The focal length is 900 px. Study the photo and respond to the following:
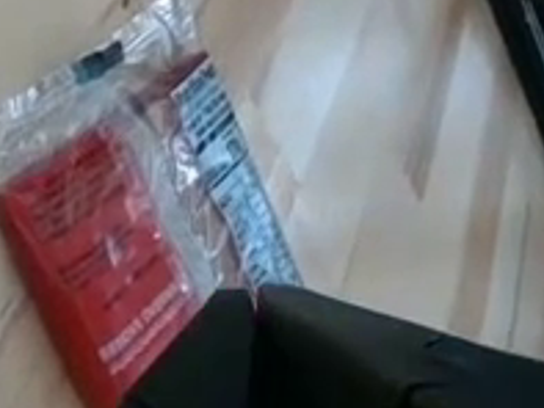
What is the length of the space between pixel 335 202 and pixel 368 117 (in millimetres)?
70

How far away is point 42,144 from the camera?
8.89 inches

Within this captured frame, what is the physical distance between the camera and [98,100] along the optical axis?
24.6cm

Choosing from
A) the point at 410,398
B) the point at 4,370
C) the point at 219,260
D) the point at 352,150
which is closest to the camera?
the point at 410,398

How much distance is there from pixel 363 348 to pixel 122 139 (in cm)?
17.8

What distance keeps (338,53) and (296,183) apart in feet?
0.292

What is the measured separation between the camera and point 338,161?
0.392m

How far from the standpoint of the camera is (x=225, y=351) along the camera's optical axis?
0.086 meters

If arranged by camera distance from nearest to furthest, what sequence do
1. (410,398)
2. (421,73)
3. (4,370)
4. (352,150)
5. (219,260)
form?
(410,398), (4,370), (219,260), (352,150), (421,73)

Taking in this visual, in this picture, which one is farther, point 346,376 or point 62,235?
point 62,235

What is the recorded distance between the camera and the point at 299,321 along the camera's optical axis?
0.092 meters

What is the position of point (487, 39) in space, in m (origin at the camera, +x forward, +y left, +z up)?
(0.648, -0.150, 0.116)

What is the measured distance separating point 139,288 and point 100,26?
0.261 ft

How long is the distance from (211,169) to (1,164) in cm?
7.9

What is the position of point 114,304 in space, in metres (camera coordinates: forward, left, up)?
(0.224, 0.040, -0.025)

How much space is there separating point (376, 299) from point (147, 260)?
0.181 meters

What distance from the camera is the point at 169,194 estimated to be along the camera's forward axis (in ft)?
0.840

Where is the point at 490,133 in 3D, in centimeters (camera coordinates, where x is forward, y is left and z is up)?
(61.8, -14.4, 4.8)

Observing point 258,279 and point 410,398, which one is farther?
point 258,279

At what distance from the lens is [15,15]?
227mm

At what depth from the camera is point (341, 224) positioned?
0.382 metres

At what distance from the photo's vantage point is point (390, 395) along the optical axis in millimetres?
67

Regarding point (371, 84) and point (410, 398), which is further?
point (371, 84)
